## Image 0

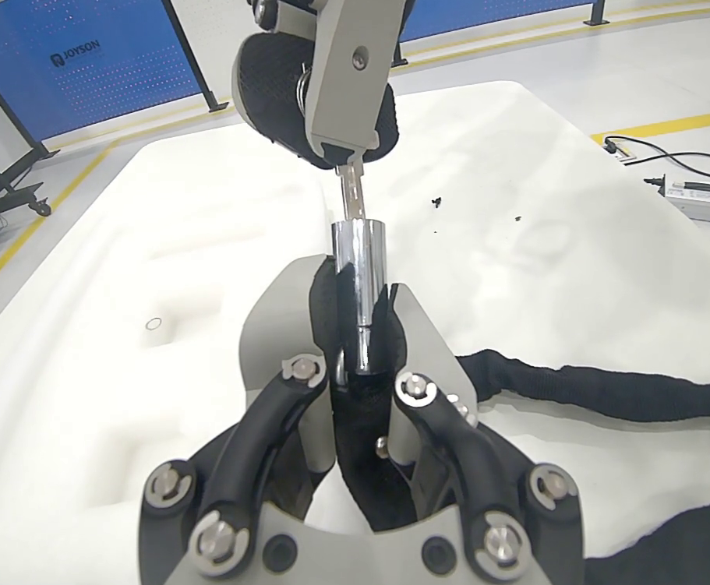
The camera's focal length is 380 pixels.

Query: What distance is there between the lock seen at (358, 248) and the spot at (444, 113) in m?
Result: 0.454 m
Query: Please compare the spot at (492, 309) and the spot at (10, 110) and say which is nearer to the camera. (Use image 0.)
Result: the spot at (492, 309)
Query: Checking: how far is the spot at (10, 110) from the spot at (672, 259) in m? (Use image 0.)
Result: 3.985 m
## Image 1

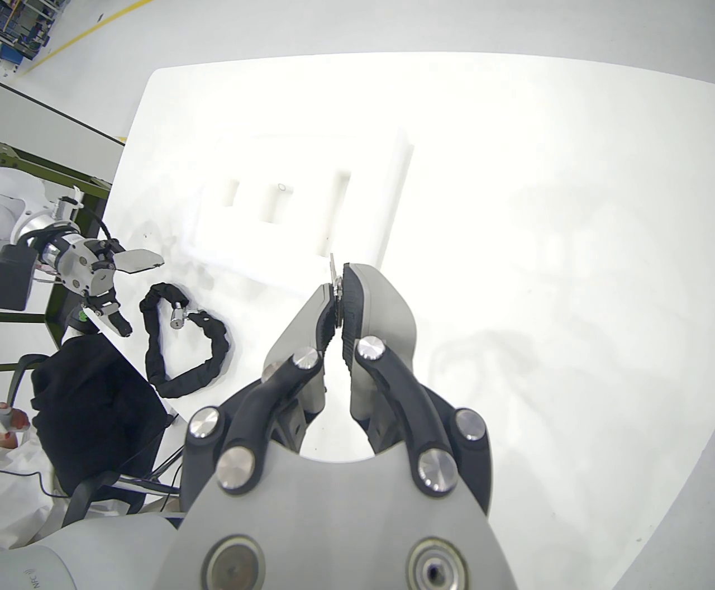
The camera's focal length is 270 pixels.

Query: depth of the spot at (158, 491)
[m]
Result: 0.720 m
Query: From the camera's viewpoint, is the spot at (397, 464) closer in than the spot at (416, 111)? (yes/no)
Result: yes
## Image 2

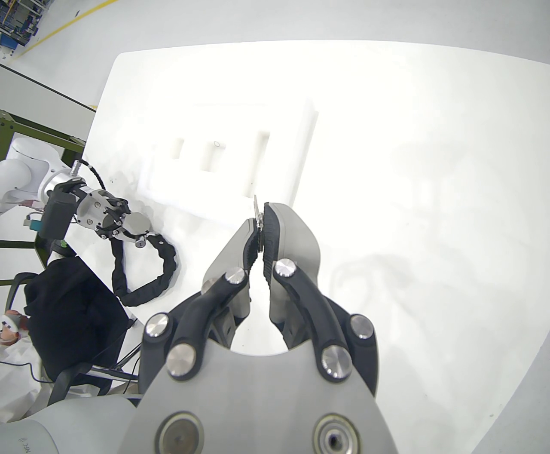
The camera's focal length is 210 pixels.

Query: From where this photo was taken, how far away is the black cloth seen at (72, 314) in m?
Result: 0.564 m
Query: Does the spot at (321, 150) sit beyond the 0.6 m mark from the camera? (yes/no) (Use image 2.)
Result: no
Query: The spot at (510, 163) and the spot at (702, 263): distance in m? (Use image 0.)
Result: 0.193 m
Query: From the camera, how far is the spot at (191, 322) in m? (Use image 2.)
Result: 0.069 m
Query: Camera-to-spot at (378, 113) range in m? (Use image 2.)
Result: 0.262 m
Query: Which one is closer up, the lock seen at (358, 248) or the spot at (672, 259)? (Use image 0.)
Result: the lock seen at (358, 248)
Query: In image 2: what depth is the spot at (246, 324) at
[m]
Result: 0.326 m
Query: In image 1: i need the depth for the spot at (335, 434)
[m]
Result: 0.316 m
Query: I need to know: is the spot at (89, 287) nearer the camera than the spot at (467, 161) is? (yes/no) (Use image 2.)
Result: no
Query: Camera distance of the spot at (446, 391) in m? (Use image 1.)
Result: 0.265 m
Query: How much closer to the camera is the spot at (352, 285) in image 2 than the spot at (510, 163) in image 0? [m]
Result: 0.111 m
